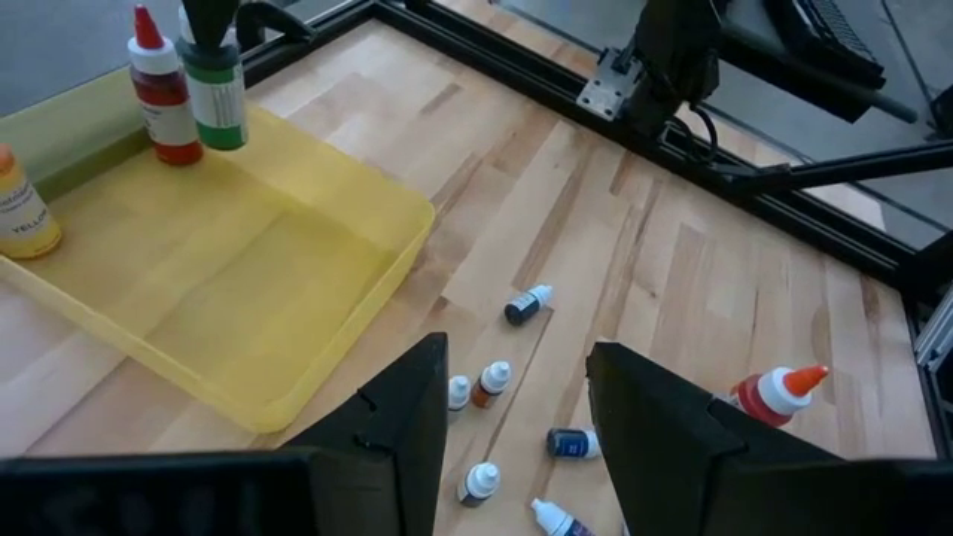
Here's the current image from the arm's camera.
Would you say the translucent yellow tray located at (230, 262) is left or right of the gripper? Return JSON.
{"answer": "left"}
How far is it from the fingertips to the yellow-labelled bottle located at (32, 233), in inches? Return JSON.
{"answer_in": 13.9}
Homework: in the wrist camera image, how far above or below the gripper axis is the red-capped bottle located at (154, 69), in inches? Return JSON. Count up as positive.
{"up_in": 2.9}
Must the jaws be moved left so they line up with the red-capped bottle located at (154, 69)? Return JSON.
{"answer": true}
